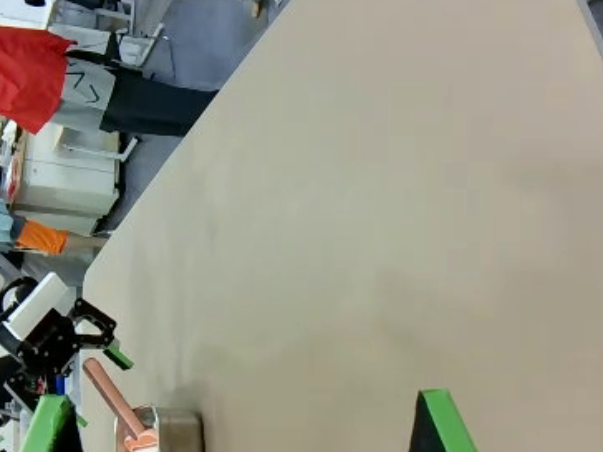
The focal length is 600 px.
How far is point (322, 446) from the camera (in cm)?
43.5
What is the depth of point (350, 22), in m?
0.459
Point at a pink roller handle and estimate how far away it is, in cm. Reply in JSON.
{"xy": [91, 366], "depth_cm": 67.5}
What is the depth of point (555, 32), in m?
0.279
